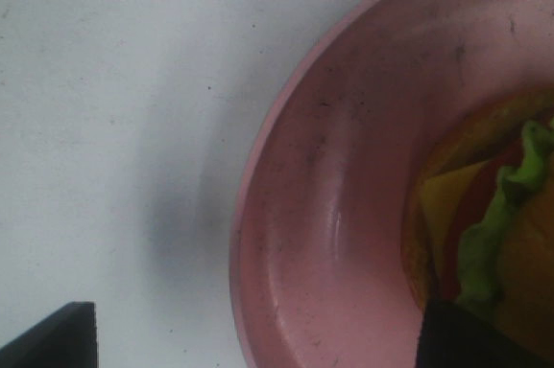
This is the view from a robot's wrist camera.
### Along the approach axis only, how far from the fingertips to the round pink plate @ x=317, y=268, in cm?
Roughly 6.4 cm.

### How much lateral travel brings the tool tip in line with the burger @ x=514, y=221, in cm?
6.4 cm to the right.

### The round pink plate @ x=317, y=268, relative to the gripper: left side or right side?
Right.

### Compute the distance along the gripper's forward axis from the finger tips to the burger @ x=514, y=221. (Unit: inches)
Roughly 0.4 in.

